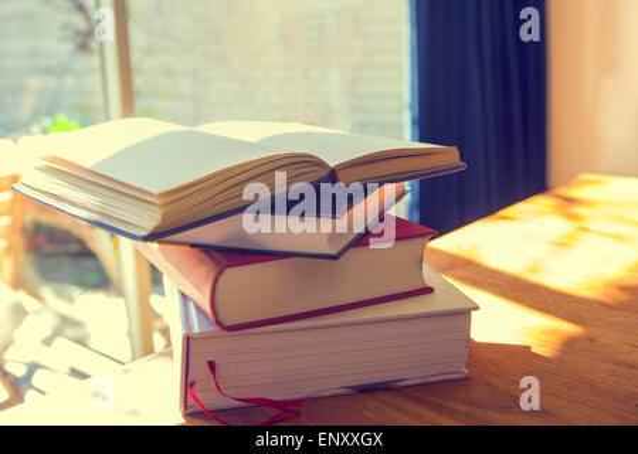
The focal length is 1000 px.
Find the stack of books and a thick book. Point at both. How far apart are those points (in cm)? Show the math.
Stack of books: at (270, 251), depth ≈ 65.1 cm
Thick book: at (206, 169), depth ≈ 62.8 cm
Offset across the image ≈ 6.5 cm
Depth offset = 65.1 - 62.8 = 2.3 cm
Distance = √(offset across the image² + depth offset²) = √(6.5² + 2.3²) = 6.9 cm
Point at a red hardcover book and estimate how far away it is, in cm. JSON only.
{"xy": [297, 278], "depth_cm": 66.8}
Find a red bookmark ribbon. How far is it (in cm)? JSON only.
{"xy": [260, 402], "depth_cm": 65.4}
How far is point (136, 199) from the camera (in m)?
0.63
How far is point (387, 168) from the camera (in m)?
0.72
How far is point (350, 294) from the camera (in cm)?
69.0
